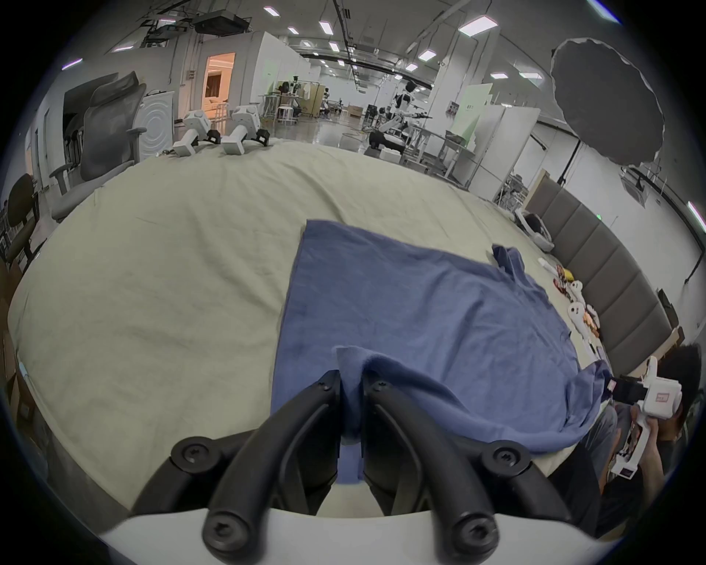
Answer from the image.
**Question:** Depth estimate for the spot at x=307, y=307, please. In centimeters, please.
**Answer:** Around 22.5cm.

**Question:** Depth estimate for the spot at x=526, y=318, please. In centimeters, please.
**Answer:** Around 33.3cm.

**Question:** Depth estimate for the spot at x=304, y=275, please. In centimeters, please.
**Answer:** Around 25.6cm.

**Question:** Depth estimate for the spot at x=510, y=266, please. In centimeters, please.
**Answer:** Around 41.6cm.

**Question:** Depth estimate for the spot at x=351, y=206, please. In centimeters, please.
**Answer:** Around 42.1cm.

